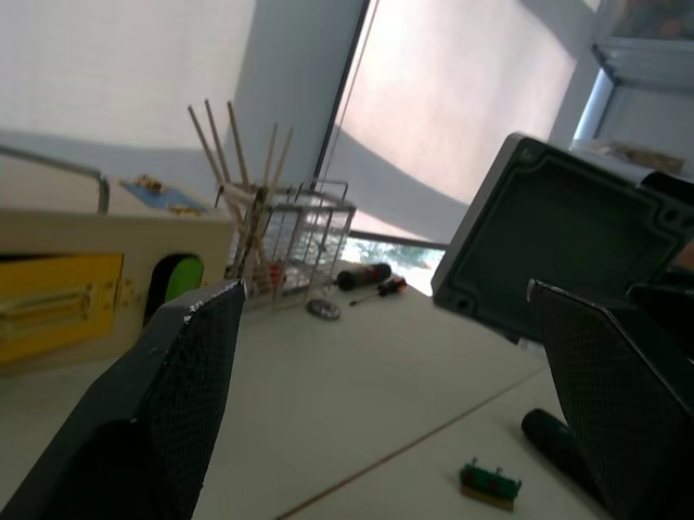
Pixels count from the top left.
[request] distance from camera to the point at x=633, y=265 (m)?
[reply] Roughly 0.135 m
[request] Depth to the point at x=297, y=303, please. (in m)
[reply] Roughly 0.592 m
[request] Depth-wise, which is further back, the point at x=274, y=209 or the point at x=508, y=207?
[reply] The point at x=274, y=209
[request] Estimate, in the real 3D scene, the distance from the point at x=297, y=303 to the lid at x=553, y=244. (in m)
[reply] Roughly 0.481 m
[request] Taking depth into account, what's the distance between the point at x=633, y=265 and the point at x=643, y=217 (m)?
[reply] Roughly 0.016 m
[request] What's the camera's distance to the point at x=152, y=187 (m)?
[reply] Roughly 0.425 m
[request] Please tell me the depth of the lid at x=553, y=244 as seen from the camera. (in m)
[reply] Roughly 0.135 m
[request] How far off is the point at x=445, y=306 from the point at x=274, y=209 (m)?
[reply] Roughly 0.367 m
